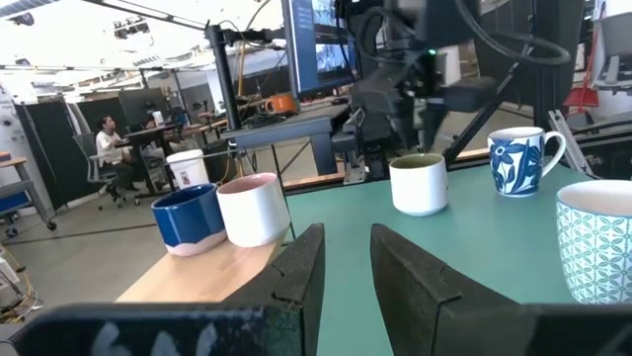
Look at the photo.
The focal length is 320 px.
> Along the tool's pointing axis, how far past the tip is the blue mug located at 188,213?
around 13.4in
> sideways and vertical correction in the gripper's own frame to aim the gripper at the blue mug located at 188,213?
8.3in to the left / 6.1in down
